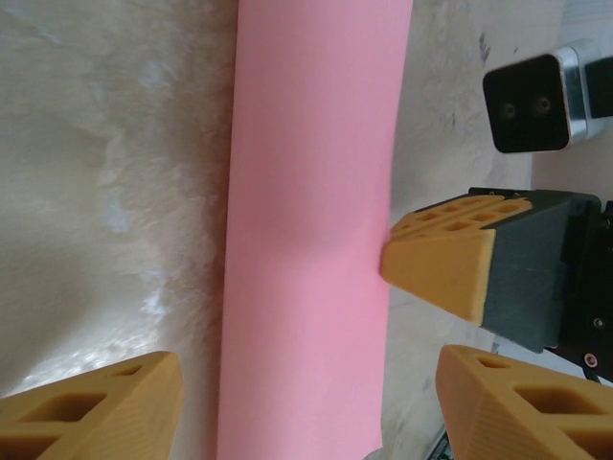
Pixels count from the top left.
Where along the depth axis is the pink paper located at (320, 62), counting from the camera?
0.107 meters.
Is my end effector aligned on the pink paper inside 0.048 meters? Yes or no?
No.
